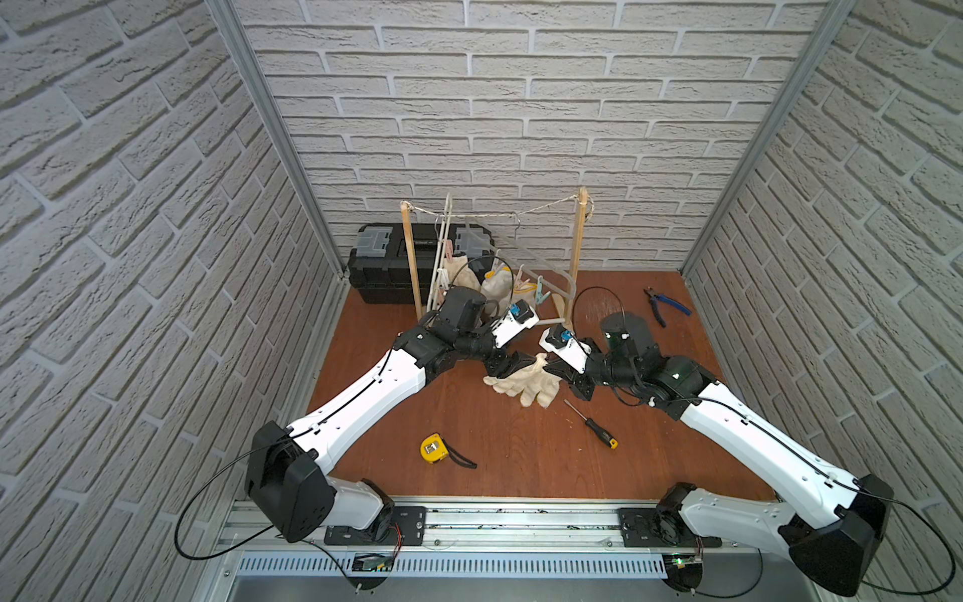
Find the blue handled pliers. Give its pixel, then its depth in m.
(655, 298), 1.147 m
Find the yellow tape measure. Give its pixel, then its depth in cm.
(434, 447), 83.2 cm
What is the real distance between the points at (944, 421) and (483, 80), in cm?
101.2
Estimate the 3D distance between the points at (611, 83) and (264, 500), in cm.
99.2
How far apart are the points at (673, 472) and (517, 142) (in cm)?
88.2
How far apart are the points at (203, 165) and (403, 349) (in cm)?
53.5
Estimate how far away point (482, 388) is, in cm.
95.5
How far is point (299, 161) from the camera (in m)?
0.967
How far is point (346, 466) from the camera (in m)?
0.834
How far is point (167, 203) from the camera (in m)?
0.597
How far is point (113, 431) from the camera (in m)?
0.523
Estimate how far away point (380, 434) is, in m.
0.882
